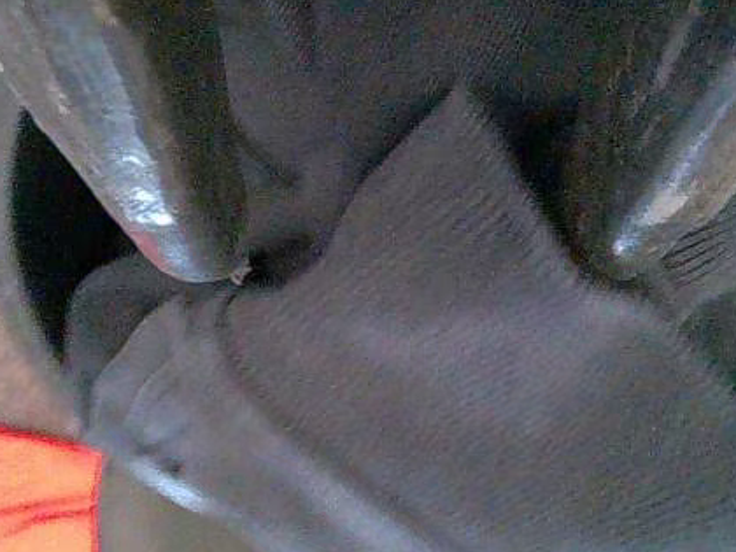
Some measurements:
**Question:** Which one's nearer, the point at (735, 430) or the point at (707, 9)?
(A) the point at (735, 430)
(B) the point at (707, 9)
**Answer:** (B) the point at (707, 9)

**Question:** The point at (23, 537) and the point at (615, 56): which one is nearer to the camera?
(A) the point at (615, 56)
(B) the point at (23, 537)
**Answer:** (A) the point at (615, 56)

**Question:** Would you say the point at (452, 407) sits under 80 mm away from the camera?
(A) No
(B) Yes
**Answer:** (A) No

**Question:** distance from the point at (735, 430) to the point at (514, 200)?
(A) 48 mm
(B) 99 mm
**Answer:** (A) 48 mm

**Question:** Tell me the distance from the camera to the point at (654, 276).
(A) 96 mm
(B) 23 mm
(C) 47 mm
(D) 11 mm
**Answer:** (A) 96 mm

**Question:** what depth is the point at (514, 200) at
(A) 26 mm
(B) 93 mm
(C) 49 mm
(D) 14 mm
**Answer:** (B) 93 mm

